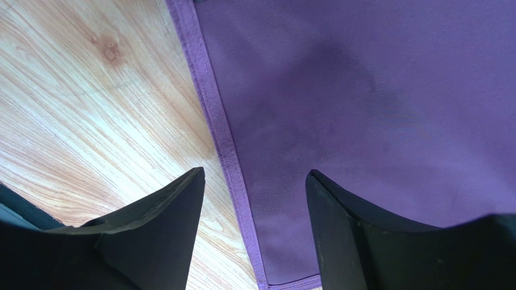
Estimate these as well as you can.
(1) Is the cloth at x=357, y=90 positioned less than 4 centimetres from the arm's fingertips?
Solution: nope
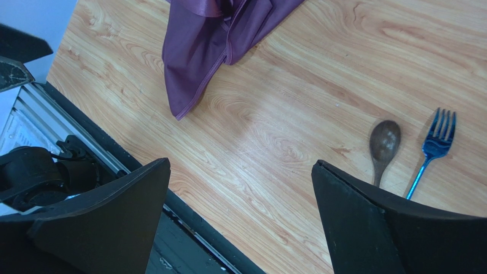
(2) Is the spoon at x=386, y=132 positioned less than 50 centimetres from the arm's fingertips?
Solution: yep
